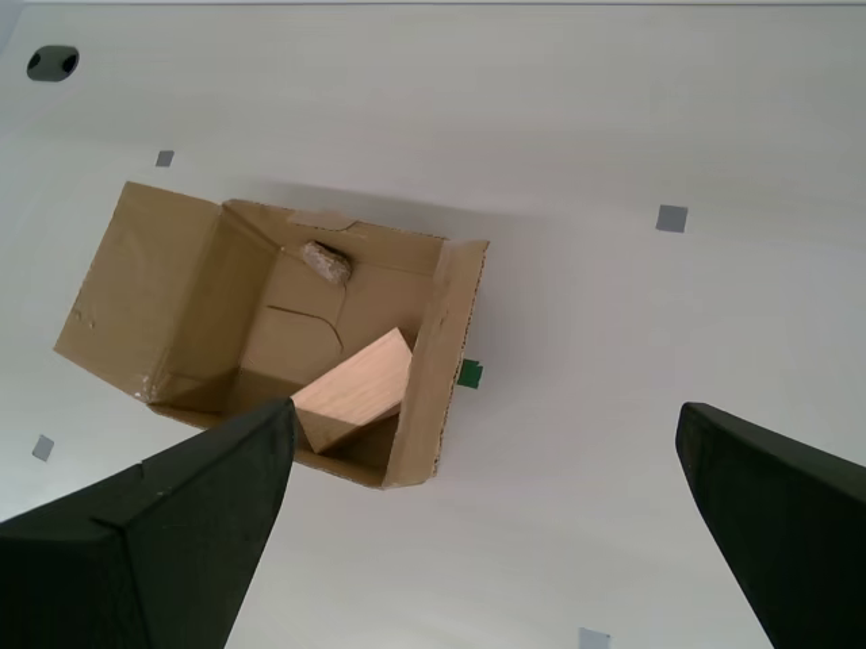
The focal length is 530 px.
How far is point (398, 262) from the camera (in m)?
0.532
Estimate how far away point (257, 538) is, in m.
0.090
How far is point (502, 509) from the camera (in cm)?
47.3
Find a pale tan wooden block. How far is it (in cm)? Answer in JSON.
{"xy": [366, 386], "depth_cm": 48.0}
